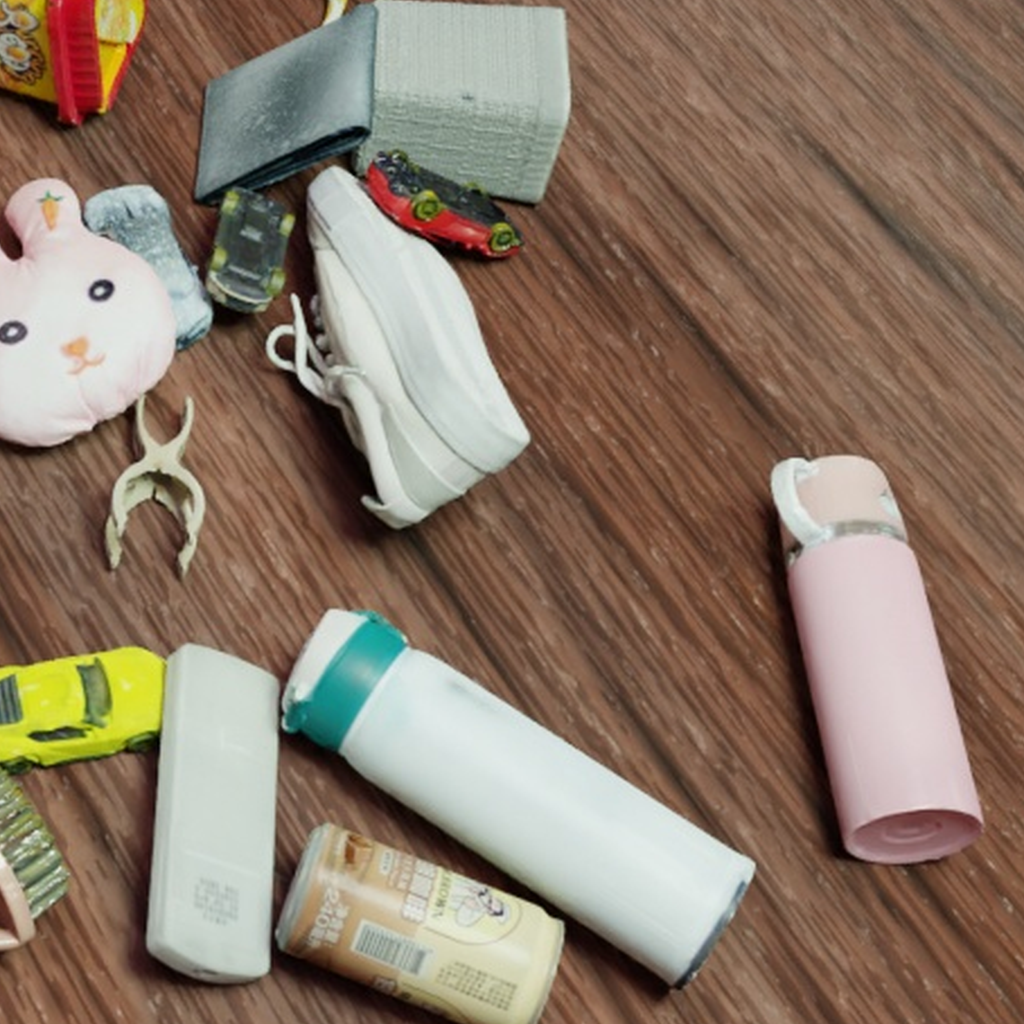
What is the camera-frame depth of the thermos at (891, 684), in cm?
102.4
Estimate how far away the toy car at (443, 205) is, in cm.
117.0
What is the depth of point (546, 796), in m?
0.917
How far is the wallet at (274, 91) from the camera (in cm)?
117.9
